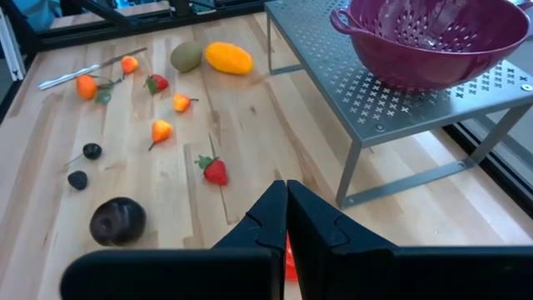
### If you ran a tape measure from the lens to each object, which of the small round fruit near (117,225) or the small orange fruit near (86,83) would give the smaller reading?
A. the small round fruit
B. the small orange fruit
A

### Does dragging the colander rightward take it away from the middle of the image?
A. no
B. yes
B

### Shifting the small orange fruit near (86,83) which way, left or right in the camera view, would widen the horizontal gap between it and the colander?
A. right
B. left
B

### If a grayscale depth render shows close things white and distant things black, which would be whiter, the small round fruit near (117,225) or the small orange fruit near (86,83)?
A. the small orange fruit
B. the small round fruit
B

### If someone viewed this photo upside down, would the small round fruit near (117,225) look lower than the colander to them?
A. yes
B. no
B

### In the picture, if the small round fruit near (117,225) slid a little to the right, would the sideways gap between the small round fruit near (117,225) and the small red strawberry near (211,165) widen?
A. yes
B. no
B

